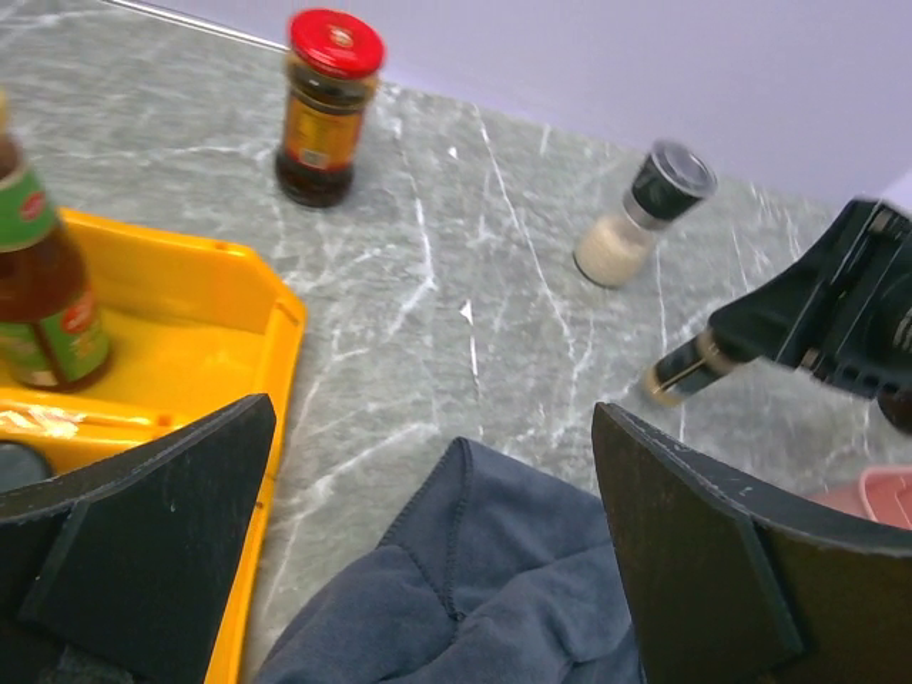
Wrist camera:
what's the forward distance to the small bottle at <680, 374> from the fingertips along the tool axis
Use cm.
Around 17.8 centimeters to go.
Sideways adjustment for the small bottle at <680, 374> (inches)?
Roughly 7.0 inches to the right.
